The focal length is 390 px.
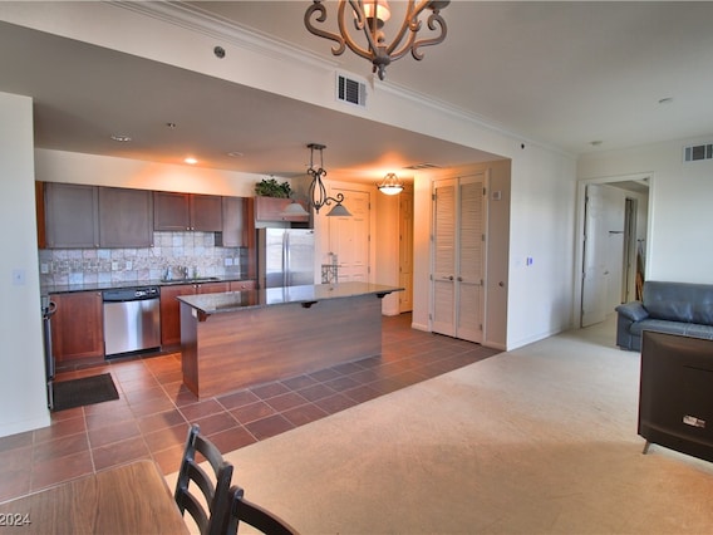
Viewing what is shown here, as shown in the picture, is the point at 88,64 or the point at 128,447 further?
the point at 128,447

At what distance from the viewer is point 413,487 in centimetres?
232

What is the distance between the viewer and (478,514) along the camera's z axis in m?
2.09

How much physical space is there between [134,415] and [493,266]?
4.39 meters

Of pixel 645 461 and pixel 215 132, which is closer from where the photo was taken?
pixel 645 461

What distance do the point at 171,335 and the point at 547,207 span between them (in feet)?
18.2

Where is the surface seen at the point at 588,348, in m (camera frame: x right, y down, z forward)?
(3.14, 1.10, 5.23)

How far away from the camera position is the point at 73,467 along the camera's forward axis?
2.55 m

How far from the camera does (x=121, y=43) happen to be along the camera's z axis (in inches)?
86.4

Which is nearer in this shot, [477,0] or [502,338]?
[477,0]

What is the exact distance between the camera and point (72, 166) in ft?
15.8

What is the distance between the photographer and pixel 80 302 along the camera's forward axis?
4.52 m

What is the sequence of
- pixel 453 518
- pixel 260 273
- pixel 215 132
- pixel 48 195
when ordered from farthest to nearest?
pixel 260 273
pixel 48 195
pixel 215 132
pixel 453 518

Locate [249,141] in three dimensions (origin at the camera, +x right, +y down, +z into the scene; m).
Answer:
(-1.12, -1.33, 4.11)

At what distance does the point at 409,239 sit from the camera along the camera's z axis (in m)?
7.78

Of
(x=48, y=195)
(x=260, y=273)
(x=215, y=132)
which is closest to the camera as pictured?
(x=215, y=132)

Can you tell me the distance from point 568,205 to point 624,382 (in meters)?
3.01

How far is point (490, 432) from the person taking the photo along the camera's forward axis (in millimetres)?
2959

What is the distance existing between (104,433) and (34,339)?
2.89 ft

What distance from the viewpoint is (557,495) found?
2242mm

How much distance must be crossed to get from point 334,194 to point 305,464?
493 cm

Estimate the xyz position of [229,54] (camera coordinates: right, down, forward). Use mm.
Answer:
(-830, -1389, 2555)

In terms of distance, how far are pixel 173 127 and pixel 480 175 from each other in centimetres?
383
